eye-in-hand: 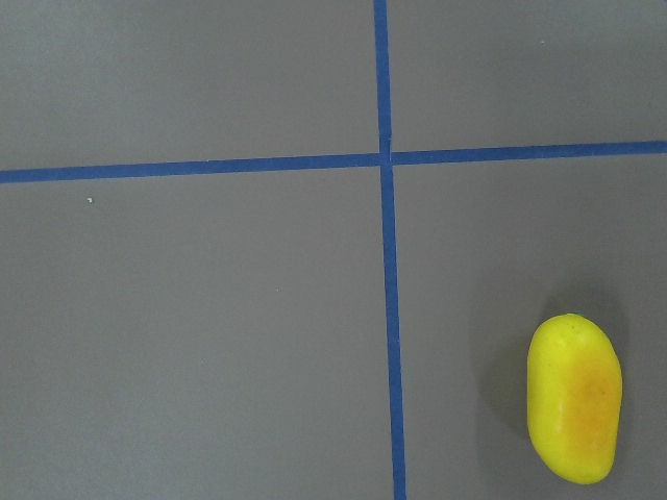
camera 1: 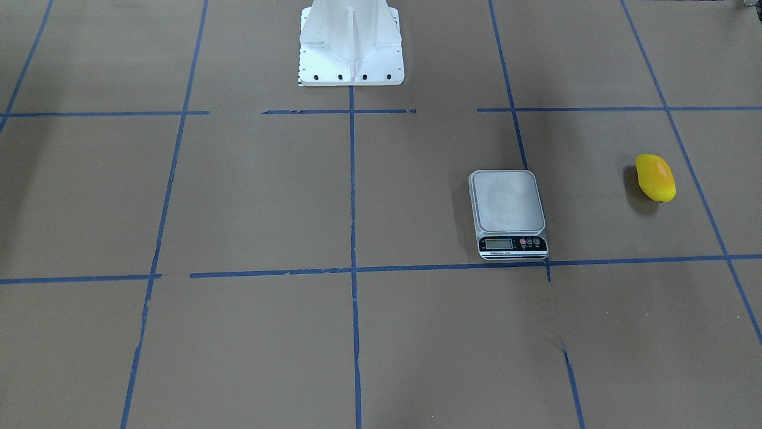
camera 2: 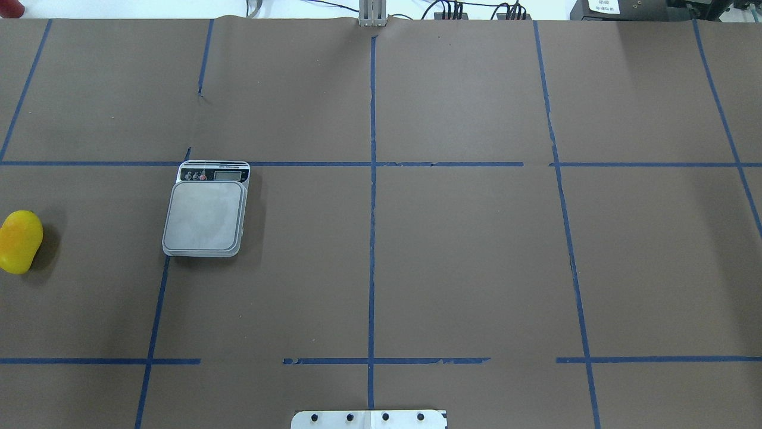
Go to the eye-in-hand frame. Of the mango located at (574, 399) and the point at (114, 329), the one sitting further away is the point at (114, 329).
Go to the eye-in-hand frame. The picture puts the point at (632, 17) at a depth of 37.3 cm.
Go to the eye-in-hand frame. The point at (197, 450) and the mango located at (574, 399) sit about 28.1 cm from each other.
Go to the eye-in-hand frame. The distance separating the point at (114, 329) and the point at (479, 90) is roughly 34.1 cm.
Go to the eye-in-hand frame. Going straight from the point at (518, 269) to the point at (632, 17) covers 21.4 cm.
